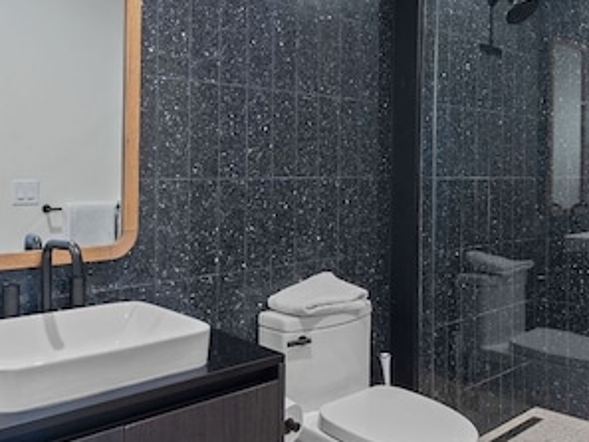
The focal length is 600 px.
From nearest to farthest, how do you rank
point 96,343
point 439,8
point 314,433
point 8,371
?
1. point 8,371
2. point 96,343
3. point 314,433
4. point 439,8

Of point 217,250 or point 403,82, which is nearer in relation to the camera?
point 217,250

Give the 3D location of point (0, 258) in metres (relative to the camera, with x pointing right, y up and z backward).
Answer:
(-0.74, -0.09, -1.59)

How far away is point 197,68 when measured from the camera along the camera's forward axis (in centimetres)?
190

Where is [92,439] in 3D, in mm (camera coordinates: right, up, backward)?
(-383, -413, -1211)

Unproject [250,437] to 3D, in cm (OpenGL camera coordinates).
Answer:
(-10, -49, -143)

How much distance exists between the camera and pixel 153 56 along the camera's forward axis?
1812 mm

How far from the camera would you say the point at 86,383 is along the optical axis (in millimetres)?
1244

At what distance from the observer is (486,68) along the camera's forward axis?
2553 mm

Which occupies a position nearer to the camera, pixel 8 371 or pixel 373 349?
pixel 8 371

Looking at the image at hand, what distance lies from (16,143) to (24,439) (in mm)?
792

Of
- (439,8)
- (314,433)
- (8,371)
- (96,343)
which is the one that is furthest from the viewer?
(439,8)

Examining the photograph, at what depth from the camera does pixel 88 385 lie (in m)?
1.25

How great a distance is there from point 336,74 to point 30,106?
1.12 metres

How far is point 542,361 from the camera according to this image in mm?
2656

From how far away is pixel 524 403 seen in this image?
267cm

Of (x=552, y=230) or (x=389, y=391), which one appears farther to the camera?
(x=552, y=230)

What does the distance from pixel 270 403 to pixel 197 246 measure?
645mm

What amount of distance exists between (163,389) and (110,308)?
1.55 feet

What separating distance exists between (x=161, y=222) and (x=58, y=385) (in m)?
0.73

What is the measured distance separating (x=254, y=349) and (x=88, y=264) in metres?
0.55

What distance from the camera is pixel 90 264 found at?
175cm

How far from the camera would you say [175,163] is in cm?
188
